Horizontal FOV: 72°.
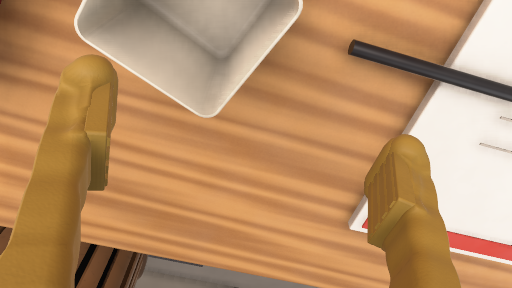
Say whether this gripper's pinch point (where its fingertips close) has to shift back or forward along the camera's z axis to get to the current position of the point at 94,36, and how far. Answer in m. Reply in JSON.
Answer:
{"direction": "forward", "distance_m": 0.058}

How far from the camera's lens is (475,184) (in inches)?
13.68

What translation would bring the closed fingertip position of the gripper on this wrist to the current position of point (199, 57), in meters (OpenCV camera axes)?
(-0.042, -0.059, 0.131)

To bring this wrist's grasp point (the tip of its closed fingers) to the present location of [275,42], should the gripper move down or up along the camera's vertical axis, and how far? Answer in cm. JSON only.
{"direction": "up", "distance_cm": 4.7}

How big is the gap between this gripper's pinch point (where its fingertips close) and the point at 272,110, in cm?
18.7

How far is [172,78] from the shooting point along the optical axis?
21.8 cm

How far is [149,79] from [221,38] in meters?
0.101

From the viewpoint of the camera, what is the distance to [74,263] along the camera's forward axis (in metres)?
0.074

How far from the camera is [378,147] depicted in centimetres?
34.1

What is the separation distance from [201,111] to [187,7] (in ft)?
0.343

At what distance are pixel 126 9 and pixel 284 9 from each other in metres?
0.112

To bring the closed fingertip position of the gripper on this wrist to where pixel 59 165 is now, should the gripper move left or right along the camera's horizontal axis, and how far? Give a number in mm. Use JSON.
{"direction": "left", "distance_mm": 44}

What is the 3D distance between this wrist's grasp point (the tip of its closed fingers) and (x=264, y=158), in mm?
216

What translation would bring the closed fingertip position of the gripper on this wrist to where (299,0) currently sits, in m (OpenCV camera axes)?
(0.022, -0.065, 0.037)

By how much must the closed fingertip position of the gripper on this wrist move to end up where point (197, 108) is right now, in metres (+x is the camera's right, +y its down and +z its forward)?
(-0.035, -0.015, 0.077)

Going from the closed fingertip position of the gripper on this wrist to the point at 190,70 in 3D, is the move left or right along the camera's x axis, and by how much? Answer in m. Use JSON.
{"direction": "left", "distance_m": 0.044}

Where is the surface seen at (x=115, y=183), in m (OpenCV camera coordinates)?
(-0.150, 0.042, 0.373)

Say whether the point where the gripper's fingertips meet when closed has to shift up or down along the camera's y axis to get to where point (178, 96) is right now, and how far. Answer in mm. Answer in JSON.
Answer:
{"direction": "up", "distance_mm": 22}

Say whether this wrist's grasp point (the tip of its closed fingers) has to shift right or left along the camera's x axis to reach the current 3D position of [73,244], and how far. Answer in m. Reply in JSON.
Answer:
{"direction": "left", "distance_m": 0.035}

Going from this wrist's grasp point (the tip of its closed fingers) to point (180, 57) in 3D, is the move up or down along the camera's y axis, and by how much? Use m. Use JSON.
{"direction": "up", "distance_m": 0.054}
